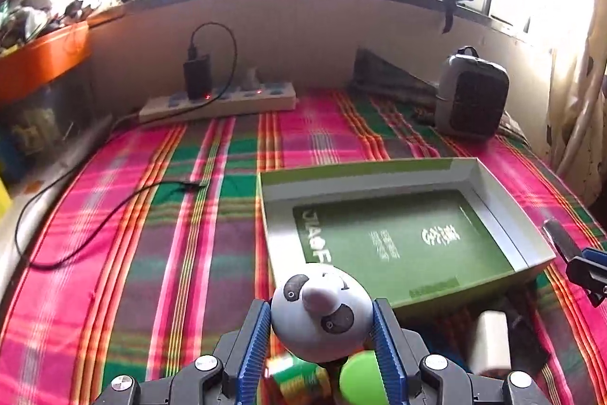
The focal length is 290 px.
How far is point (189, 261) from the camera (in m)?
0.219
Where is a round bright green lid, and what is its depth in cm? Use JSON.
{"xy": [361, 385], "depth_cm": 13.4}
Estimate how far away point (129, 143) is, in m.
0.352
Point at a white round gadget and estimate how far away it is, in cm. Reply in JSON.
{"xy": [322, 312], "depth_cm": 10.4}
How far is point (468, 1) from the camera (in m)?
0.408
